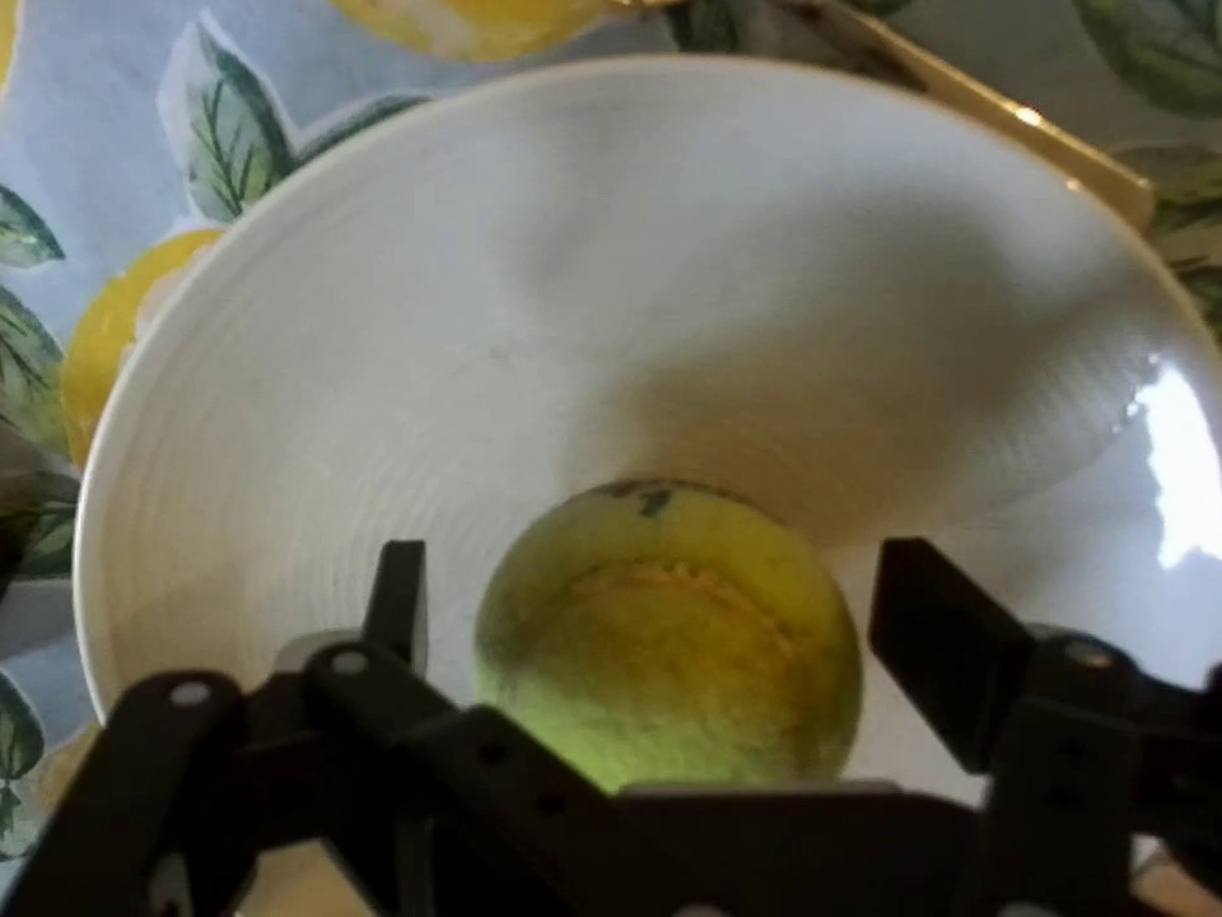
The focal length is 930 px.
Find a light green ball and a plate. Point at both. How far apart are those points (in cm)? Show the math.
Light green ball: at (667, 636), depth ~ 13.2 cm
Plate: at (376, 381), depth ~ 17.4 cm
Offset across the image ~ 6.1 cm
Depth offset = 17.4 - 13.2 = 4.2 cm
Total distance = sqrt(offset across the image**2 + depth offset**2) = sqrt(6.1**2 + 4.2**2) = 7.4 cm
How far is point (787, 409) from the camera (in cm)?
17.4
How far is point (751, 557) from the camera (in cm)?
14.0
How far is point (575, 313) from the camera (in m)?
0.17
